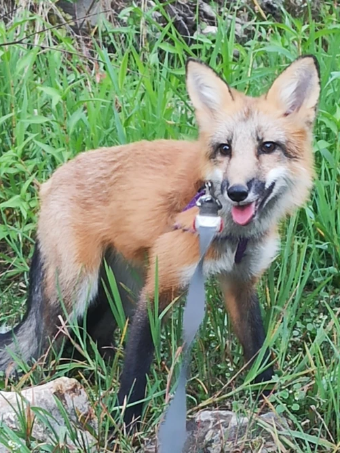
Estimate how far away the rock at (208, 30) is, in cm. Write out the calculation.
Edge pixels: (200, 31), (217, 29)
Physical size ≈ 13.9 cm
Apparent size = √((217 - 200)² + (31 - 29)²) = 17 px
Focal length ≈ 760 px
Depth = focal length × physical size / apparent size = 760 × 13.9 / 17 = 621.4 cm
